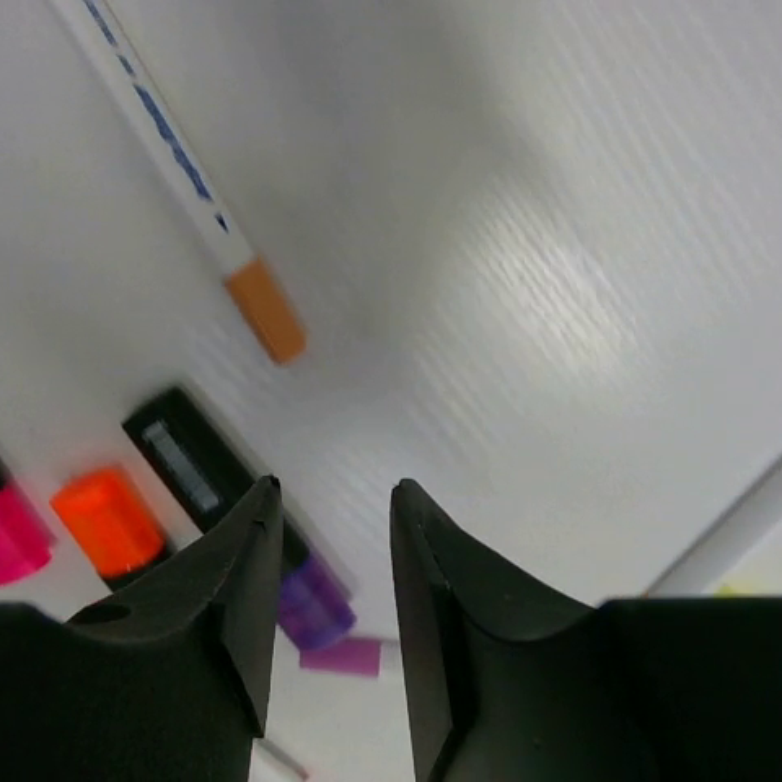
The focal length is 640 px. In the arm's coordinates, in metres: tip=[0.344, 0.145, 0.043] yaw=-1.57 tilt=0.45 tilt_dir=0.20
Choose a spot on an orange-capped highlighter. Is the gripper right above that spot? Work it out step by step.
Orange-capped highlighter: pixel (101, 509)
Where the gripper would land: (354, 394)
Error right in the image: about -0.083 m
Error up in the image: about -0.039 m
Image right, in the arm's axes = (cos(yaw), sin(yaw)) = (cos(-1.57), sin(-1.57)) = (0.001, -1.000)
Image up, in the arm's axes = (-sin(yaw), cos(yaw)) = (1.000, 0.001)
Move = error right * image right + error up * image up = -0.083 * (0.001, -1.000) + (-0.039) * (1.000, 0.001) = (-0.039, 0.083) m
Goal = tip + move = (0.344, 0.145) + (-0.039, 0.083) = (0.305, 0.228) m
Distance to move = sqrt((-0.039)^2 + 0.083^2) = 0.092 m
Lined up (within 0.02 m)? 0.092 >= 0.02, so no
